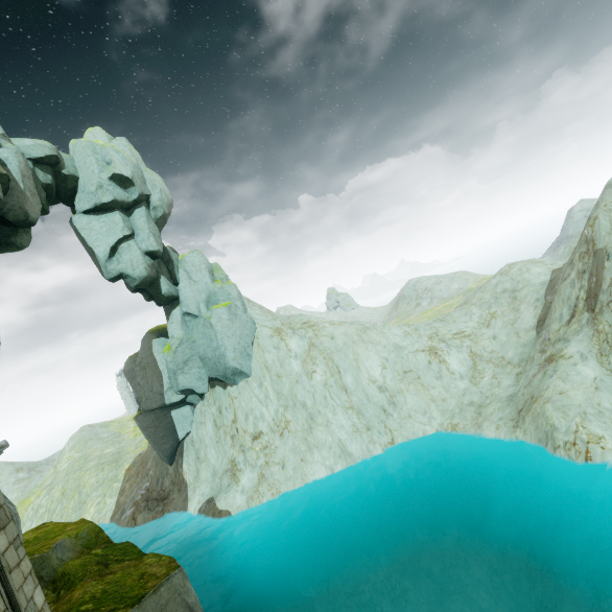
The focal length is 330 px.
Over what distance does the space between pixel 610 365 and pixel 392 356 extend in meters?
12.7

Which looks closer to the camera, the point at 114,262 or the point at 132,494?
the point at 114,262

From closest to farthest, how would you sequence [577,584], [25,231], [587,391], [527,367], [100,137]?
[577,584] < [587,391] < [25,231] < [527,367] < [100,137]

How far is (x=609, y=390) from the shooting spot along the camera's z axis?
15.5 meters

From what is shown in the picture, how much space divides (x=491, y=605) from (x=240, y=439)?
1740 centimetres

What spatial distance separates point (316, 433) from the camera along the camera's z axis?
930 inches

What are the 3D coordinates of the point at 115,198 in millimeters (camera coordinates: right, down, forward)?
(-12956, -7228, 22623)

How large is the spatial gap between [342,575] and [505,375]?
610 inches

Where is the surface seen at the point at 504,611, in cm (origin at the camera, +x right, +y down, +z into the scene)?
(938, 1444, 1570)

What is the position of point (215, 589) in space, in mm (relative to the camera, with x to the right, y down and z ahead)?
(-5589, 17533, 20305)

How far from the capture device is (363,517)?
20645mm

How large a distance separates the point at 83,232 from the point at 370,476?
996 inches

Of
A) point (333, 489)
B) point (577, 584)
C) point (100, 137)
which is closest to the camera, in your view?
point (577, 584)

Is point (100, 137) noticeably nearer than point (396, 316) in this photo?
Yes

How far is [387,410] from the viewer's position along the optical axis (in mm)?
24162

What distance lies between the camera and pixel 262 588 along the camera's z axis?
19574 mm

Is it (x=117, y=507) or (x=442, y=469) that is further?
(x=117, y=507)

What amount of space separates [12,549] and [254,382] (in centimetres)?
2106

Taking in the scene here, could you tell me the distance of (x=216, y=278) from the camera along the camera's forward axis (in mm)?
29606

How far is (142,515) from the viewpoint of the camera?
27096mm

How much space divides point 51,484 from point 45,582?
4168cm

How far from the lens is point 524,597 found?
1545cm

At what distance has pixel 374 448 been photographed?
73.8 ft
